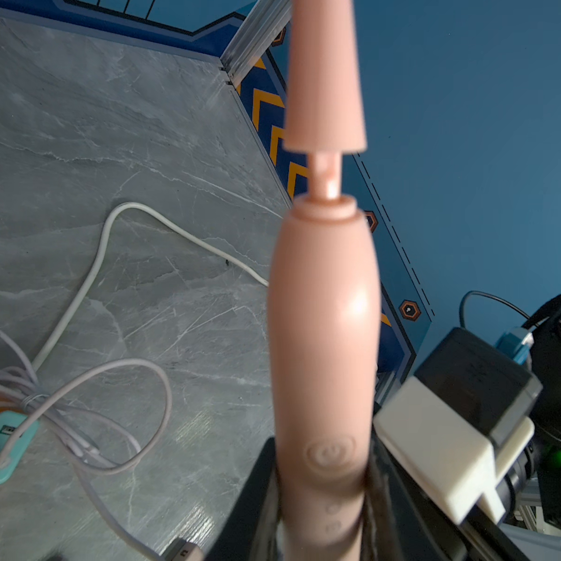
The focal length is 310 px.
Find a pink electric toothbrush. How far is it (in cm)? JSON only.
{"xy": [322, 485], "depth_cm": 6.7}
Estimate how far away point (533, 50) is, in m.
0.437
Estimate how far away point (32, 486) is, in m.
0.268
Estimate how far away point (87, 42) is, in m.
0.432
